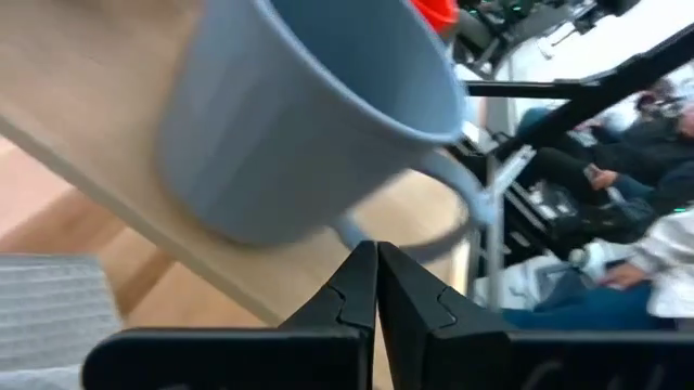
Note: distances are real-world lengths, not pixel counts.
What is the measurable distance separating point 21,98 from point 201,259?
3.34 inches

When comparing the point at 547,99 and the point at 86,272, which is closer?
the point at 86,272

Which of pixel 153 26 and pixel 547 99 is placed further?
pixel 547 99

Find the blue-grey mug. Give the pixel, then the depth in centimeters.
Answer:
(315, 119), 9.3 centimeters

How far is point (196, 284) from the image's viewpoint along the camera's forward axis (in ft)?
0.908

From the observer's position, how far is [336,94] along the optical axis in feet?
0.283

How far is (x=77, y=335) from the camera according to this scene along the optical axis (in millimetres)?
210

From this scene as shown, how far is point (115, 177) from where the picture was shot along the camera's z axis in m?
0.131

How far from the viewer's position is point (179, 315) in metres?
0.258

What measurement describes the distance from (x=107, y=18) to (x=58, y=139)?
75mm

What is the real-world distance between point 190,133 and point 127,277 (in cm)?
18.4

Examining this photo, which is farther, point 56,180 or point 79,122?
point 56,180

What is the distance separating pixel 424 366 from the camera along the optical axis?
0.202 feet

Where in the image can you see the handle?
[461,206]

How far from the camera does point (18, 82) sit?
4.96 inches

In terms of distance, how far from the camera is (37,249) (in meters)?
0.226

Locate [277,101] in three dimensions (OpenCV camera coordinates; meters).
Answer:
(-0.019, -0.025, 0.092)

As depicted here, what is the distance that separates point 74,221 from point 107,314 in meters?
0.073

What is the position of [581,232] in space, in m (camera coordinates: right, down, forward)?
(0.472, 0.070, 0.706)
